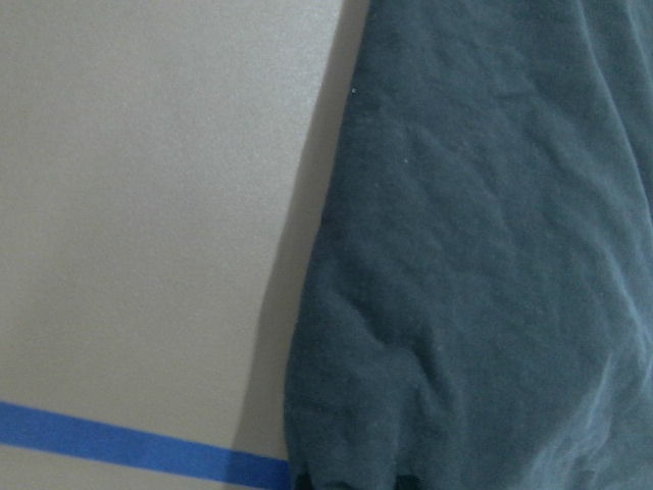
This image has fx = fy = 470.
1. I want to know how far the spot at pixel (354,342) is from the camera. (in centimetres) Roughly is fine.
15cm
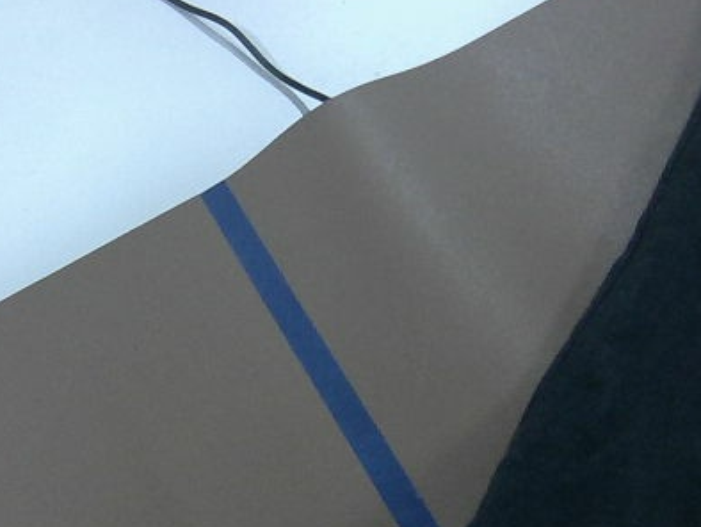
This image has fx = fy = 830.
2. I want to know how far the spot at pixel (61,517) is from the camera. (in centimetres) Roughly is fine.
25cm
